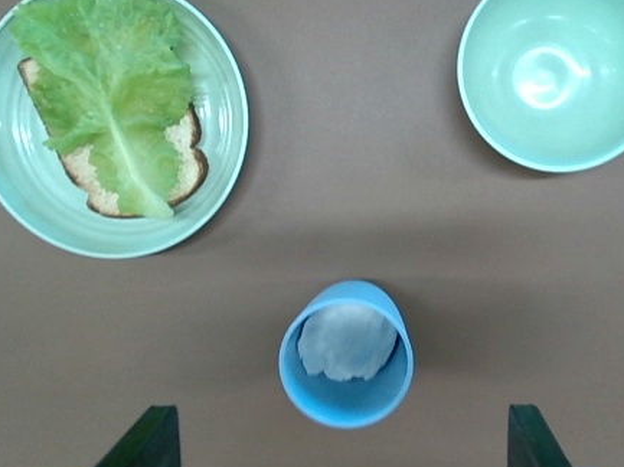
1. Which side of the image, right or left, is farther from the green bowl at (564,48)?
left
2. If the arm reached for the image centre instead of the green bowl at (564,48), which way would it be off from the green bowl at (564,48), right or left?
left
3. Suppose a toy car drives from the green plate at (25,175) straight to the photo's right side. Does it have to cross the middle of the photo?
yes
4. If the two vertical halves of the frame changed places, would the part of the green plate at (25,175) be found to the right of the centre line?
yes
